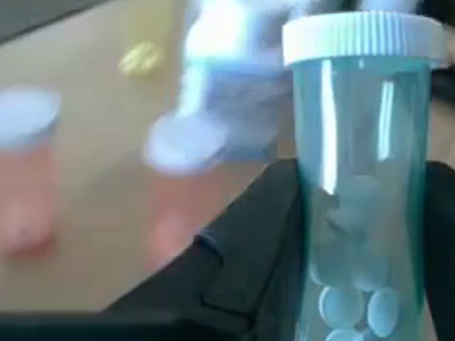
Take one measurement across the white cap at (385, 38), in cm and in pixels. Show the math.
Actual size: about 2.5 cm
Edges: (284, 37), (444, 39)
Size in the image = sqrt((444 - 284)^2 + (39 - 37)^2) = 160 px
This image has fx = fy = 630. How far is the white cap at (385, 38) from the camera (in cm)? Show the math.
Distance from the camera = focal length * actual size / size in the image = 630 * 2.5 / 160 = 9.8 cm
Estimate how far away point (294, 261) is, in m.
0.08
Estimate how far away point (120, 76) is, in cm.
34.6
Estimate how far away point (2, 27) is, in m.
2.15
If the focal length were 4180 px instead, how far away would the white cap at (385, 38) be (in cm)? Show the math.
Distance from the camera = focal length * actual size / size in the image = 4180 * 2.5 / 160 = 65.3 cm
